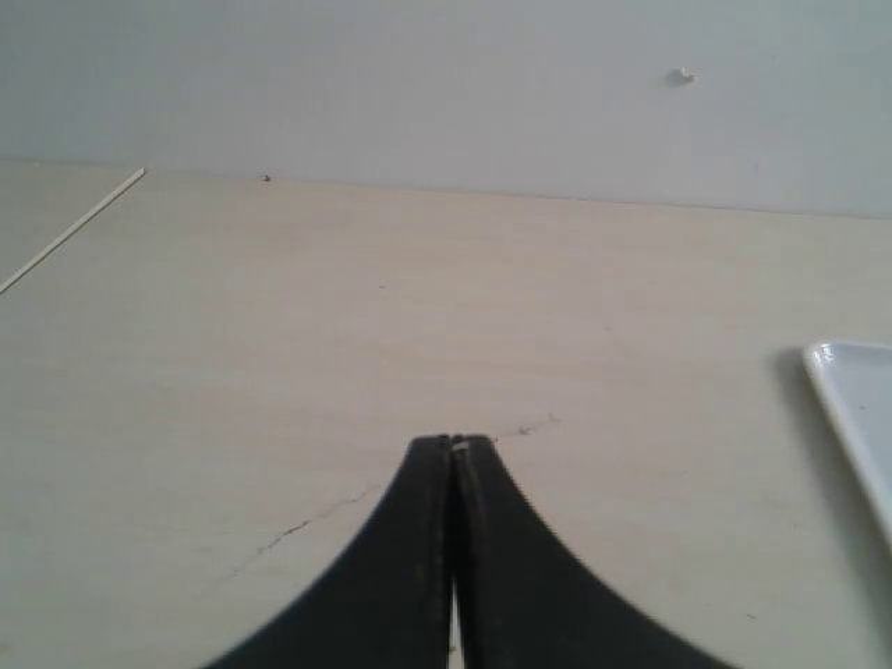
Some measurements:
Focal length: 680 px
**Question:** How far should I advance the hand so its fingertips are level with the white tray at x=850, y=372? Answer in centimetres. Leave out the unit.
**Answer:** 30.1

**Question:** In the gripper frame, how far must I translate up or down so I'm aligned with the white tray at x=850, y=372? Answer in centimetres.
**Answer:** 12.7 down

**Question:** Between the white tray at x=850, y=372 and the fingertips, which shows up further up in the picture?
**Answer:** the white tray at x=850, y=372

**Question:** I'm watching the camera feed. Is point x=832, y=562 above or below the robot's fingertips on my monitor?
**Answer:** below

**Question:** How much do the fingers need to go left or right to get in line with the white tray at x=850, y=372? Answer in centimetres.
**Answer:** 26.0 to the right

